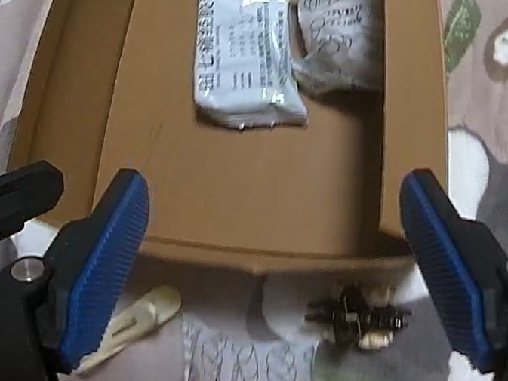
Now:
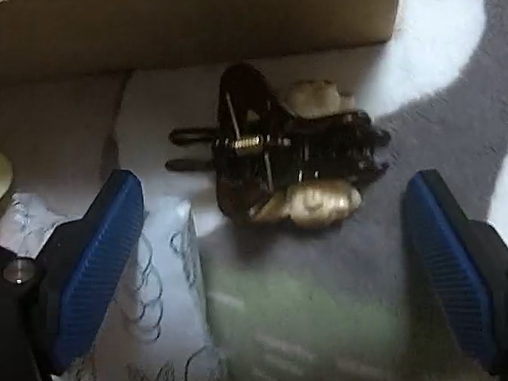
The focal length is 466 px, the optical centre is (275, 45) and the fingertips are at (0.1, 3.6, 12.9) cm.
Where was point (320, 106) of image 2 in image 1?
[382, 298]
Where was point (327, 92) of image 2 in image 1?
[386, 291]
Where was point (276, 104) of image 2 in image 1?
[362, 298]
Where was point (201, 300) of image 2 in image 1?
out of view
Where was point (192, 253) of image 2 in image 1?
[312, 360]
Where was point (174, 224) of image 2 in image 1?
[308, 347]
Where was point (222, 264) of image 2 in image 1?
[319, 358]
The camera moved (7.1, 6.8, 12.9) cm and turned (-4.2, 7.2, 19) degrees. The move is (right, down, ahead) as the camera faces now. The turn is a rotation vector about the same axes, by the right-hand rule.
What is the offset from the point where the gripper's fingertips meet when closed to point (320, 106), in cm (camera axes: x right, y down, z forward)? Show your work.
Same point in image 1: (382, 298)
Lens distortion: too large to triangulate
Depth ≈ 13.5 cm
Right of the camera = (x - centre x) · depth / focal length = (320 - 275) · 13.5 / 466 = 1.3 cm
Down from the camera = (y - centre y) · depth / focal length = (106 - 45) · 13.5 / 466 = 1.8 cm
Offset = (right, down, depth) - fingertips = (1.3, 1.8, 13.5) - (0.1, 3.6, 12.9) = (1.2, -1.8, 0.6) cm
Would the fingertips close on that exact spot? maybe
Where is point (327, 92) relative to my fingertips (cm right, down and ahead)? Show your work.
Same point in image 1: (386, 291)
Lens distortion: too large to triangulate
Depth ≈ 13.7 cm
Right of the camera = (x - centre x) · depth / focal length = (327 - 275) · 13.7 / 466 = 1.5 cm
Down from the camera = (y - centre y) · depth / focal length = (92 - 45) · 13.7 / 466 = 1.4 cm
Offset = (right, down, depth) - fingertips = (1.5, 1.4, 13.7) - (0.1, 3.6, 12.9) = (1.4, -2.2, 0.8) cm
Would the fingertips close on that exact spot? no
